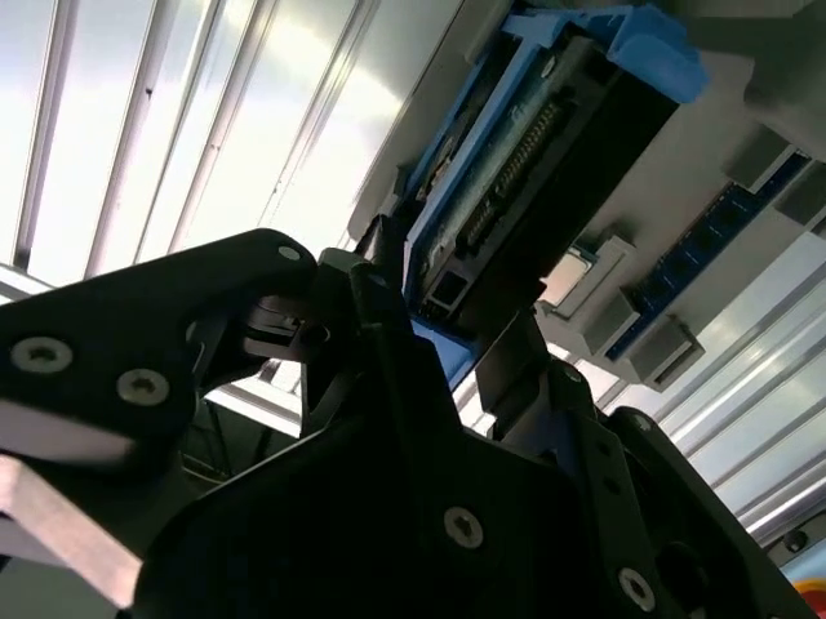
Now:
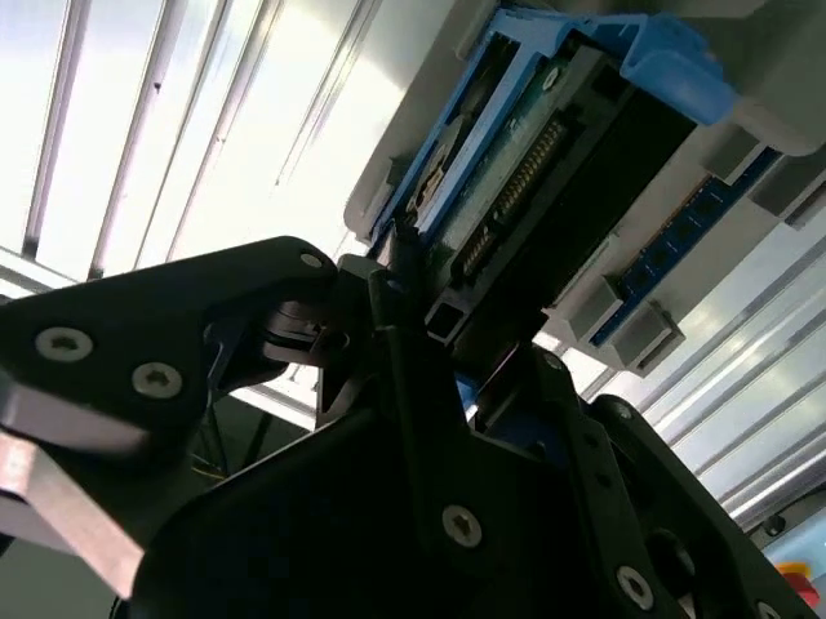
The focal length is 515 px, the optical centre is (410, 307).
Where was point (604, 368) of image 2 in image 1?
[617, 380]
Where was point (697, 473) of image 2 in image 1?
[714, 486]
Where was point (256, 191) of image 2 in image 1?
[253, 200]
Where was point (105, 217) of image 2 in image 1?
[98, 227]
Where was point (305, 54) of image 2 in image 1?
[303, 57]
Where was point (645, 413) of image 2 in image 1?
[661, 424]
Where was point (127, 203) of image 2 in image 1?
[120, 213]
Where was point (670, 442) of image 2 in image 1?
[687, 454]
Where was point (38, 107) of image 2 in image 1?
[25, 115]
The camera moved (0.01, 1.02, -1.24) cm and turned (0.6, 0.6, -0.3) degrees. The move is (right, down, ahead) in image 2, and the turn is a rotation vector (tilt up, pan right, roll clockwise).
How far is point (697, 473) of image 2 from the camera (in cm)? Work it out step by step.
In image 1: (714, 486)
Lens distortion: small
With the camera's turn undone = (714, 486) rotated by (-0.6, -0.6, 0.3) degrees = (707, 493)
Shift in y = 493 - 473 = 20 px
Pixels from centre = 493 - 307 = 186 px
Depth = (focal length · move down - pixels from centre · move ahead) / shift = (515 · 1.02 - 186 · (-1.24)) / 20 = (525.3 - (-230.64)) / 20 = 755.94 / 20 = 37.8 cm
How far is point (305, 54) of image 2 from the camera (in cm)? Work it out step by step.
In image 1: (303, 57)
Lens distortion: small
With the camera's turn undone = (303, 57) rotated by (-0.6, -0.6, 0.3) degrees = (299, 63)
Shift in y = 63 - 54 = 9 px, too small to triangulate
Depth ≈ 24.5 cm
